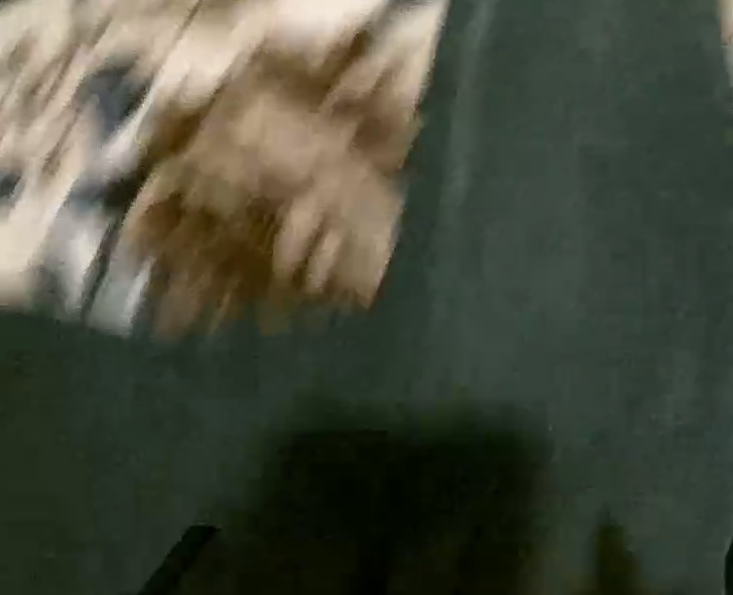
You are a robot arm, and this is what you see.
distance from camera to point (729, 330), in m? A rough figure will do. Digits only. 0.14
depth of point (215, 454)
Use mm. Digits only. 183
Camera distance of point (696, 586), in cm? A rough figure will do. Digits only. 14
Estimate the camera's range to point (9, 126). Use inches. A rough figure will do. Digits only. 9
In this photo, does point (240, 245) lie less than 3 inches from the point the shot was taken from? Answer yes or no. no
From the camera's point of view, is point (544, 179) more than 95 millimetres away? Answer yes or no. yes
